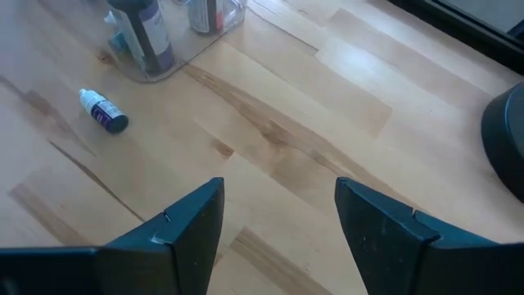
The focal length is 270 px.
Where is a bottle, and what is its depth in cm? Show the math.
Pixel: (99, 106)
Edge pixels: (80, 89), (123, 129)
Apparent size = sqrt((123 - 80)^2 + (129 - 89)^2) = 59 px
True size: about 5.1 cm
Depth = focal length * true size / apparent size = 270 * 5.1 / 59 = 23.3 cm
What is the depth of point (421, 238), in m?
0.06
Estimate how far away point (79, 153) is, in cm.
21.3
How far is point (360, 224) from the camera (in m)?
0.09
